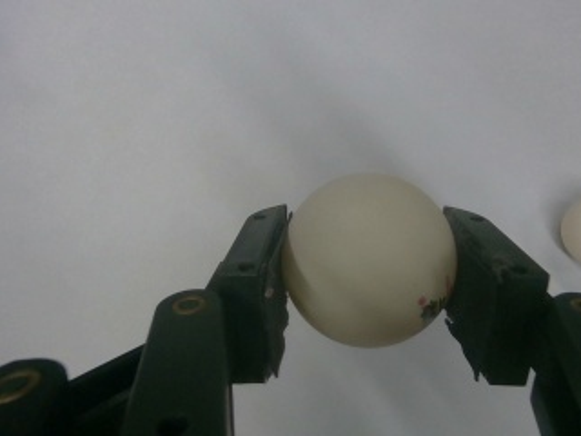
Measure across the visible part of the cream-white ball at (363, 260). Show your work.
Physical span ≈ 3.3 cm
Opposite edges: (282, 260), (454, 260)
Span in pixels = 454 - 282 = 172 px
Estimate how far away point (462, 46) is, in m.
0.24
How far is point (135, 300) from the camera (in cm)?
19.1
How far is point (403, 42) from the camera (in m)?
0.24
